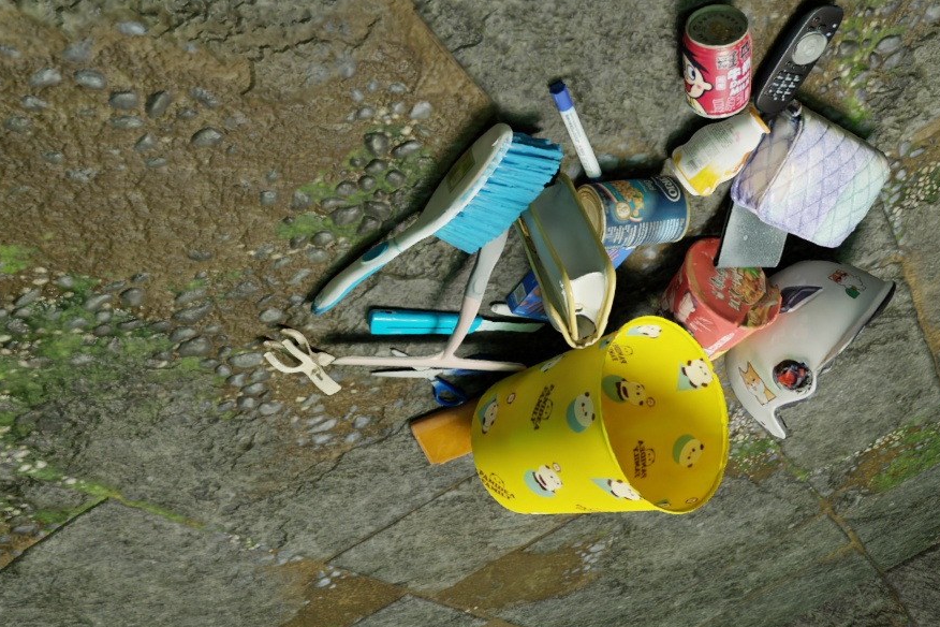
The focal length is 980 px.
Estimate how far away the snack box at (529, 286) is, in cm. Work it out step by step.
Opposite edges: (510, 313), (635, 248)
Actual span across the line of sight ≈ 16.7 cm
Span in the image = √((635 − 510)² + (313 − 248)²) = 141 px
Distance from the camera = focal length × actual span ÷ span in the image = 980 × 16.7 ÷ 141 = 116.1 cm
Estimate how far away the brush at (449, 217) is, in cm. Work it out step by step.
Opposite edges: (319, 314), (512, 130)
Actual span across the line of sight ≈ 27.5 cm
Span in the image = √((512 − 319)² + (314 − 130)²) = 267 px
Distance from the camera = focal length × actual span ÷ span in the image = 980 × 27.5 ÷ 267 = 100.9 cm
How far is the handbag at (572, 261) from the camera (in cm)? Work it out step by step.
Opposite edges: (538, 195), (599, 339)
Actual span across the line of sight ≈ 16.7 cm
Span in the image = √((599 − 538)² + (339 − 195)²) = 156 px
Distance from the camera = focal length × actual span ÷ span in the image = 980 × 16.7 ÷ 156 = 104.9 cm
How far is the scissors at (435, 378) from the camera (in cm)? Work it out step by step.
Opposite edges: (373, 372), (467, 399)
Actual span across the line of sight ≈ 12.4 cm
Span in the image = √((467 − 373)² + (399 − 372)²) = 98 px
Distance from the camera = focal length × actual span ÷ span in the image = 980 × 12.4 ÷ 98 = 124.0 cm
